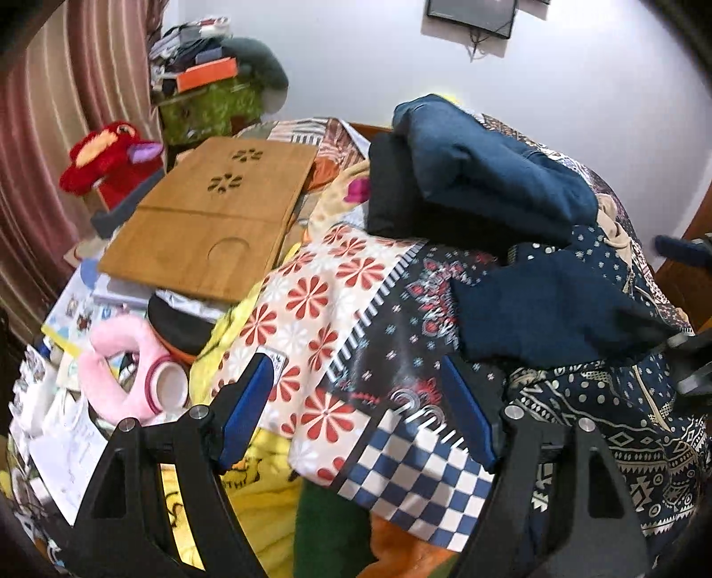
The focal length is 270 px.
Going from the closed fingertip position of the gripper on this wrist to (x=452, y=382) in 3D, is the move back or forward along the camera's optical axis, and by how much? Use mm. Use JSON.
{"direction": "back", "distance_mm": 35}

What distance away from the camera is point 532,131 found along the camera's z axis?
1042 mm

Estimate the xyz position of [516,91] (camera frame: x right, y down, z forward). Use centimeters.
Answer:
(79.0, -97.1, 91.3)

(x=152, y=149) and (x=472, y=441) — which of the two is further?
(x=152, y=149)

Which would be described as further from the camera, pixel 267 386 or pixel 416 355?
pixel 416 355

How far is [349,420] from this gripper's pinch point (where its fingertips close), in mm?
62

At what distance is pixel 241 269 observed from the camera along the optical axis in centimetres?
36.5

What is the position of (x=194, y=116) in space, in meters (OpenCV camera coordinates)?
(-0.755, -0.801, 0.924)

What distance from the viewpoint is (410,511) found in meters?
0.12

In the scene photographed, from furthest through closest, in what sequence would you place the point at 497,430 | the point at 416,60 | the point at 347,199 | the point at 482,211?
the point at 416,60, the point at 347,199, the point at 482,211, the point at 497,430

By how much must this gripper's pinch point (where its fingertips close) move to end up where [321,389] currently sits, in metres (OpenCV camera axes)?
(-0.024, 0.034, 0.044)

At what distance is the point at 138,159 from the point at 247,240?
56.5 centimetres

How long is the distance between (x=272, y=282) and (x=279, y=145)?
20.74 inches

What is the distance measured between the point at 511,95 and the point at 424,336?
142.9 centimetres

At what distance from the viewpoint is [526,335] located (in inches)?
7.85

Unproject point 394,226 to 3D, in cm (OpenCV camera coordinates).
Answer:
(4.2, -6.9, 29.8)

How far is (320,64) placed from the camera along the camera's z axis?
1042 mm

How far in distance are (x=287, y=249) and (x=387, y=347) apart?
0.973 feet

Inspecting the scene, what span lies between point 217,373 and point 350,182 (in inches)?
15.53

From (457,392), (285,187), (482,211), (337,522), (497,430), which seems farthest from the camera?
(285,187)

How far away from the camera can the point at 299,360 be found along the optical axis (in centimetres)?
21.4

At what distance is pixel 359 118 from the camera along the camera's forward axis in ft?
4.15

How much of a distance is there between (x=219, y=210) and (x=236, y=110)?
3.322ft

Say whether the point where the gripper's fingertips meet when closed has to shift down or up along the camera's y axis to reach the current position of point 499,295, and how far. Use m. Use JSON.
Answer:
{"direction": "up", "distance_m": 0.028}

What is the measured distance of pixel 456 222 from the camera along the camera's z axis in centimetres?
27.2

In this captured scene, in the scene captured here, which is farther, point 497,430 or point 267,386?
point 267,386

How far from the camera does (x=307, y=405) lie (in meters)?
0.17
